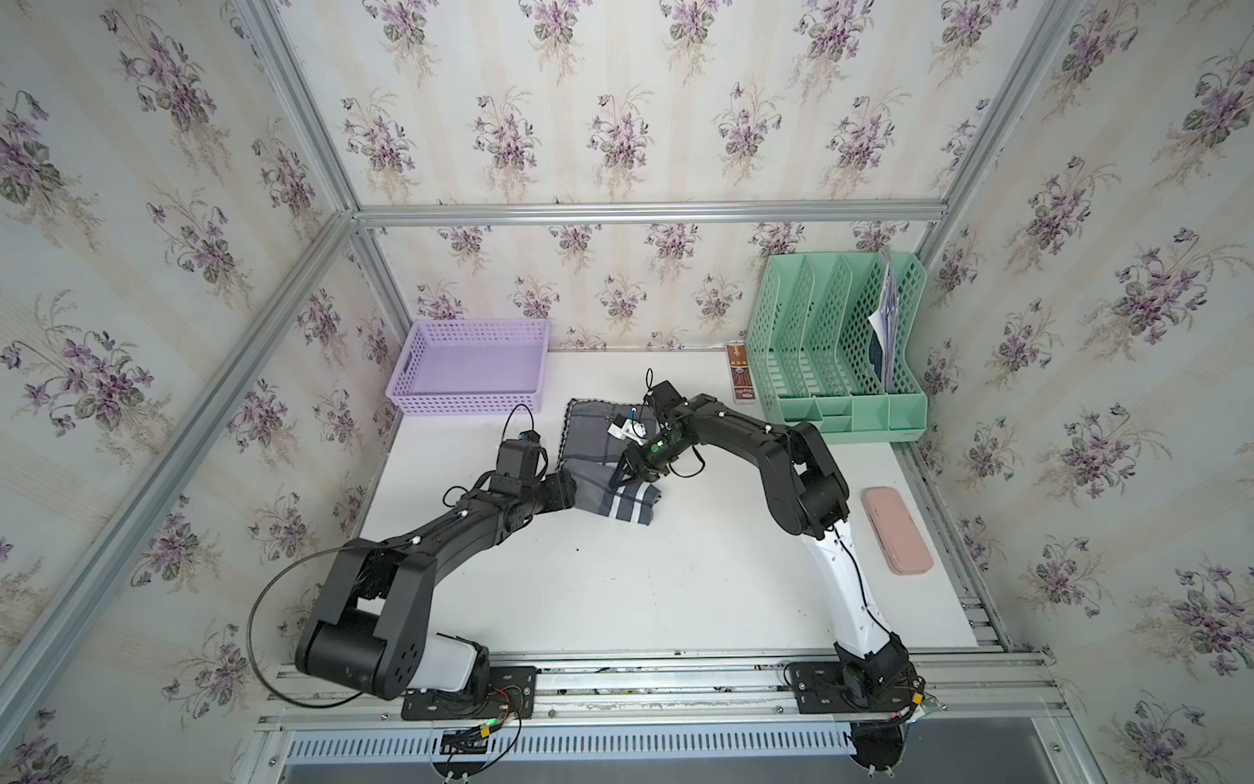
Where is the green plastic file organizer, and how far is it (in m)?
(835, 340), 1.097 m
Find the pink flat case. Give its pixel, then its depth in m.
(906, 553), 0.874 m
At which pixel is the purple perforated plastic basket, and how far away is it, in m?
(441, 362), 1.223 m
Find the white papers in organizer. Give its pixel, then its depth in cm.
(884, 321), 93.1 cm
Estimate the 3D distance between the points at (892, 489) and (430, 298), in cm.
111.1
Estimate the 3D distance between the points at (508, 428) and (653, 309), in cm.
57.4
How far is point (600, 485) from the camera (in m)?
0.94
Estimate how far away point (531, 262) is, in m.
1.08
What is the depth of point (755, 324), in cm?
116.5
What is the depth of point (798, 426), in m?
0.65
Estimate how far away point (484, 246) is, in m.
1.05
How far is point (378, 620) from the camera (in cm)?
43.5
